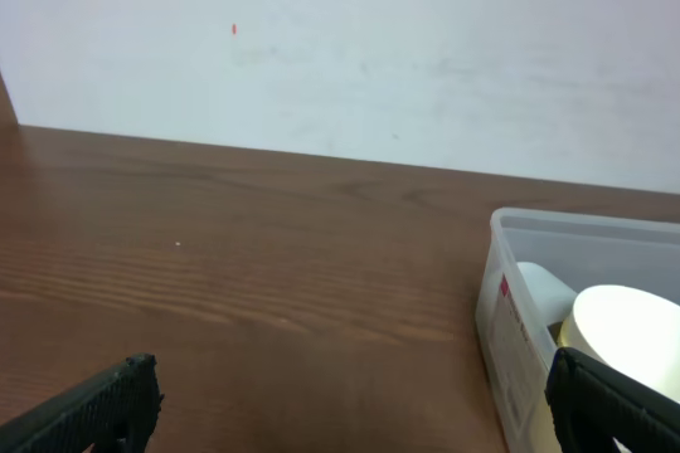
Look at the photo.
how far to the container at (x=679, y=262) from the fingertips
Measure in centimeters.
around 34.2 centimeters

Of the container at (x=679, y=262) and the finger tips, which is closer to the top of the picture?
the container at (x=679, y=262)

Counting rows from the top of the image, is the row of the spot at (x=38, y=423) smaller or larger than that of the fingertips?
larger

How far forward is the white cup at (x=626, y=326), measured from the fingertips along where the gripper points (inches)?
around 3.6 inches

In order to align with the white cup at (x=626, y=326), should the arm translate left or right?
right

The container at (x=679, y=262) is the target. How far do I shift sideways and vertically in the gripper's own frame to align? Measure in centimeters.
right 26.1 centimeters / down 9.1 centimeters

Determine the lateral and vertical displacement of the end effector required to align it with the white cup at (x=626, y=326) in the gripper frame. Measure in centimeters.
right 14.2 centimeters / down 6.2 centimeters

